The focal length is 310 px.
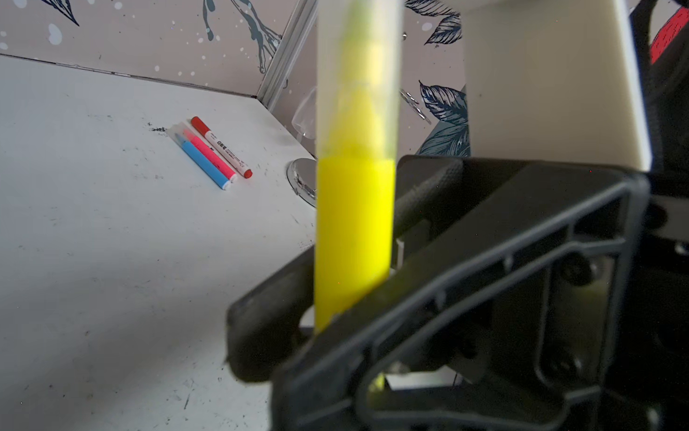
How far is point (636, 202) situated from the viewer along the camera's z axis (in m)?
0.067

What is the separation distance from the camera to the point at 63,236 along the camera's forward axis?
29.8cm

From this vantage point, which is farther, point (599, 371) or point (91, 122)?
point (91, 122)

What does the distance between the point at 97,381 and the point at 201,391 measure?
0.076 metres

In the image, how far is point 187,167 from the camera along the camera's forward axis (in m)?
0.471

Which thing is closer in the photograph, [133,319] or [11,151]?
[133,319]

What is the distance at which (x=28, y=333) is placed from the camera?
0.236 metres

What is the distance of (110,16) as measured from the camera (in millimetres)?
514

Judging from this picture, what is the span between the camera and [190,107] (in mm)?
598

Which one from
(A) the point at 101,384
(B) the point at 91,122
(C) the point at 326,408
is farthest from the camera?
(B) the point at 91,122

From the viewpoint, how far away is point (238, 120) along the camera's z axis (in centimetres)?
67.6

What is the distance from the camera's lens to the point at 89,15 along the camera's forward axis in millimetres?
491

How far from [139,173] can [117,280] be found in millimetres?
162

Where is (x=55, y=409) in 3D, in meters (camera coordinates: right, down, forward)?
(-0.197, 0.123, 0.216)

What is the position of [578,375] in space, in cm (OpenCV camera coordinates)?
(5.5, 3.5, 7.6)

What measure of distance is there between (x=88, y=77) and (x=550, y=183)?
639 millimetres

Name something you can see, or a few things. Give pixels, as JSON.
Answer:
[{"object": "translucent cap", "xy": [357, 56]}]

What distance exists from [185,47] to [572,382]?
0.765 meters
